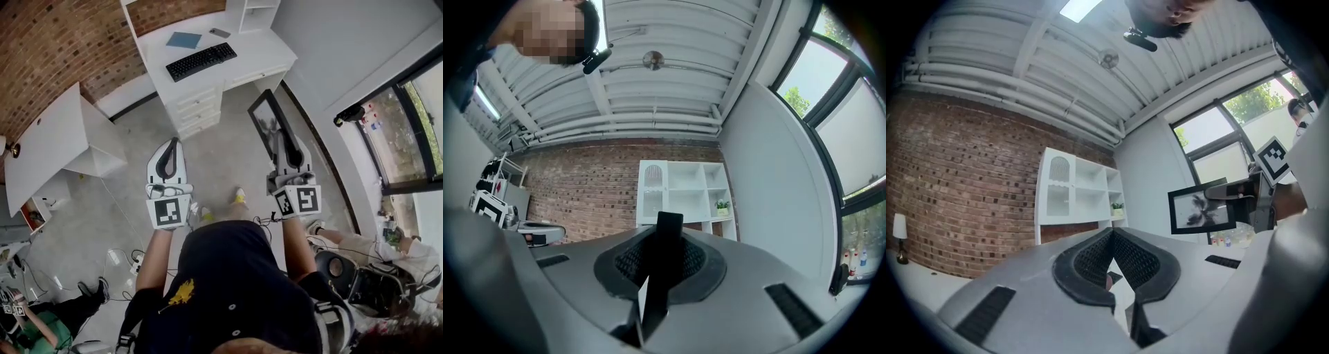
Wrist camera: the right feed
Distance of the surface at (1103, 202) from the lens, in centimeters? around 116.8 centimeters
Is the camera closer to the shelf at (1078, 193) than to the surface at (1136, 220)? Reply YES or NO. YES
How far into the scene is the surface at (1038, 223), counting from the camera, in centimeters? around 61.4 centimeters
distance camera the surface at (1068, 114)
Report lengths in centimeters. around 116.9 centimeters
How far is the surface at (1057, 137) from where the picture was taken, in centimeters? around 128.6 centimeters
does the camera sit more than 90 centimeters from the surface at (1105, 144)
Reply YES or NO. YES
